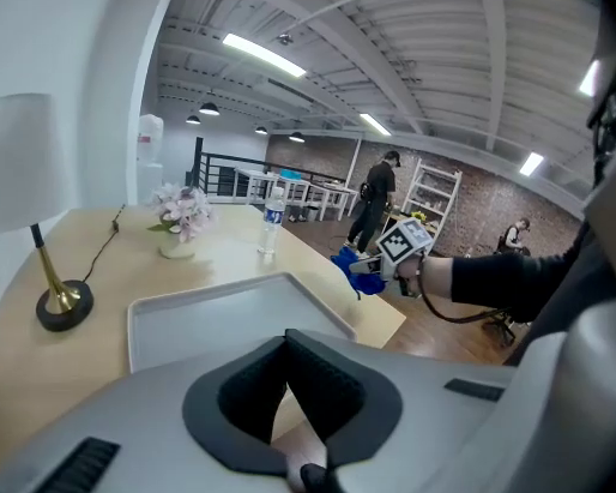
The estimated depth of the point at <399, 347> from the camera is 137cm.
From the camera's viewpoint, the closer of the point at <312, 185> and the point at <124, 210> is the point at <124, 210>.
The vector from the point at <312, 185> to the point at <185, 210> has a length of 360cm.
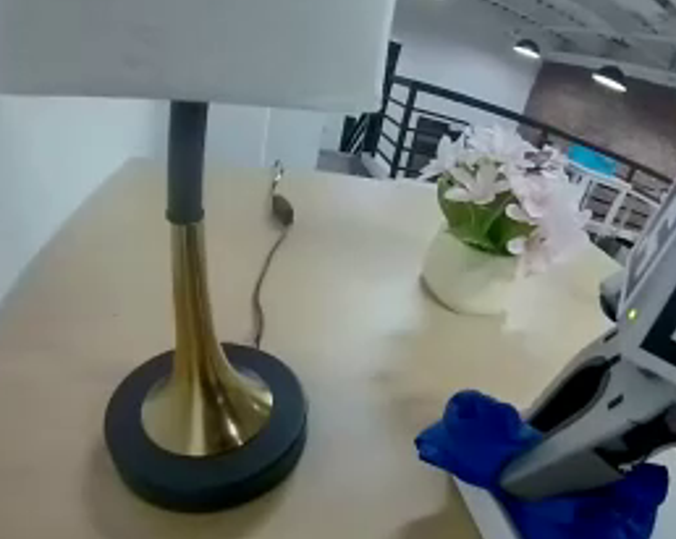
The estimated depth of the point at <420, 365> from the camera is 35cm.
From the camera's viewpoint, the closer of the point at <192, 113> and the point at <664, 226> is the point at <664, 226>.
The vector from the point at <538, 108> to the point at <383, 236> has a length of 707cm.
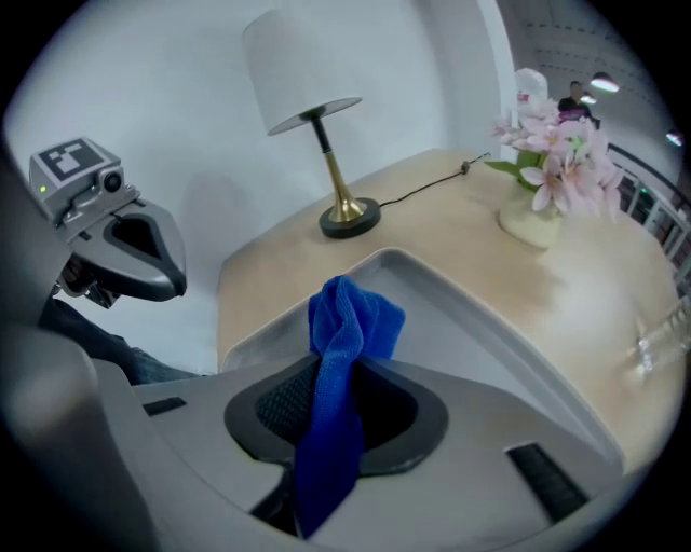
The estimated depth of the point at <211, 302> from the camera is 49cm.
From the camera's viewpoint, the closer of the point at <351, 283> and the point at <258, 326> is the point at <351, 283>.
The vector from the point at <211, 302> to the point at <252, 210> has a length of 36cm.
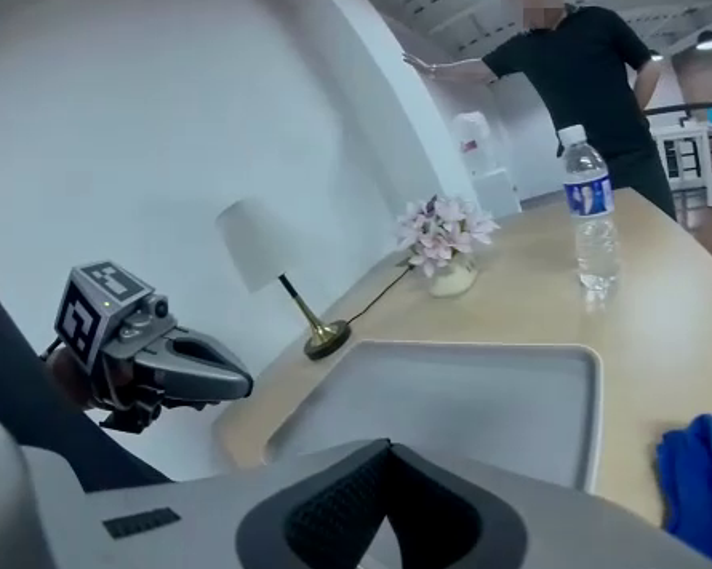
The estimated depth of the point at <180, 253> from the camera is 63cm.
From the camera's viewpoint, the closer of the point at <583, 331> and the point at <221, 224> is the point at <583, 331>.
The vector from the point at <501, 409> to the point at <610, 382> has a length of 12cm.
